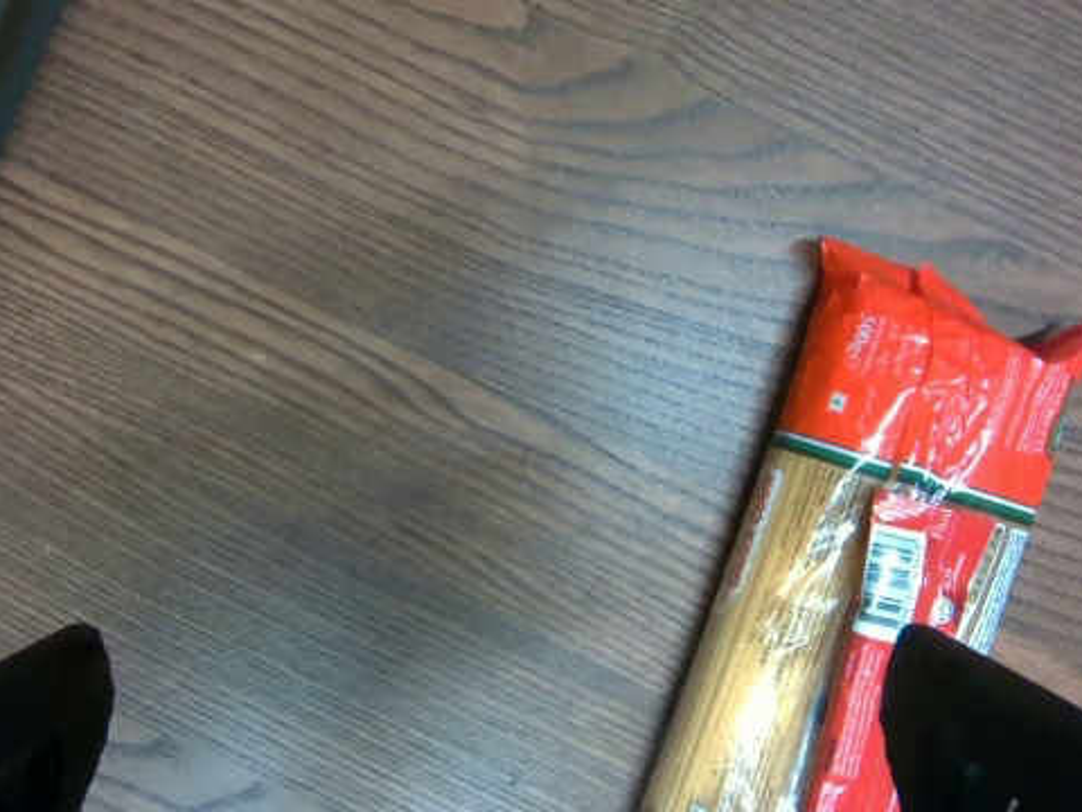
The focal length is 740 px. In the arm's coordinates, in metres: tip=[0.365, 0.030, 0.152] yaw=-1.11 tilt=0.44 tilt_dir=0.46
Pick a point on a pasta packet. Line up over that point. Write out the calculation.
Pasta packet: pixel (925, 402)
Going straight down, the gripper lands at: (484, 496)
Gap right in the image ≈ 0.130 m
Gap up in the image ≈ 0.033 m
Image right, in the arm's axes = (cos(yaw), sin(yaw)) = (cos(-1.11), sin(-1.11)) = (0.445, -0.896)
Image up, in the arm's axes = (-sin(yaw), cos(yaw)) = (0.896, 0.445)
Move = gap right × image right + gap up × image up = 0.130 × (0.445, -0.896) + 0.033 × (0.896, 0.445) = (0.087, -0.102) m
Target = tip + move = (0.365, 0.030) + (0.087, -0.102) = (0.452, -0.072) m
Length of the move = √(0.087² + (-0.102)²) = 0.134 m
Already lined up (within 0.02 m)? 0.134 ≥ 0.02, so no
